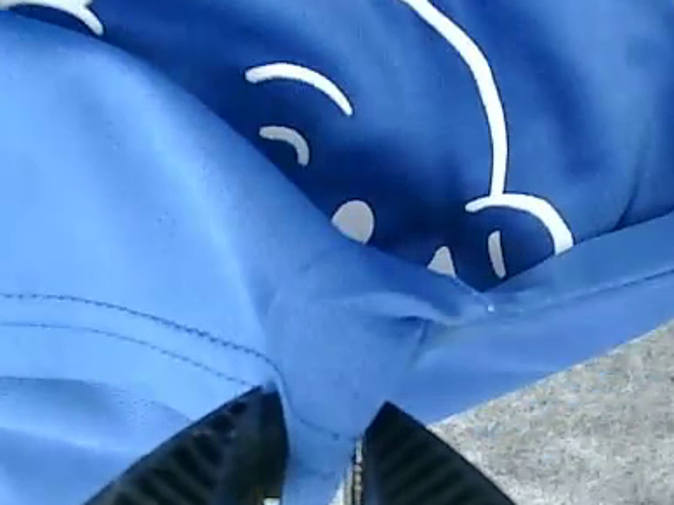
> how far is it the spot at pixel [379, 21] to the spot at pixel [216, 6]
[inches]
1.1 inches.
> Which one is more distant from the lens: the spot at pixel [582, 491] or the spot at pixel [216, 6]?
The spot at pixel [582, 491].
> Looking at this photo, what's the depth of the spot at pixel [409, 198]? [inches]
5.9 inches.
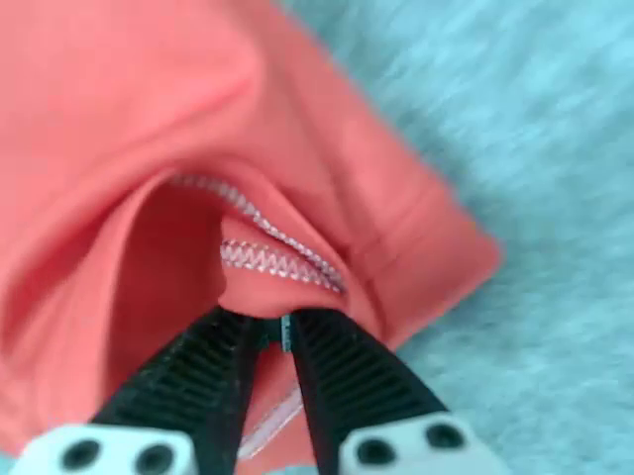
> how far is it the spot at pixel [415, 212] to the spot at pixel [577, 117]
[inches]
1.6 inches.
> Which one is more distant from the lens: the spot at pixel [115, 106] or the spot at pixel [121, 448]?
The spot at pixel [115, 106].
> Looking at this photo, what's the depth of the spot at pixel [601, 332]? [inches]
5.2 inches.
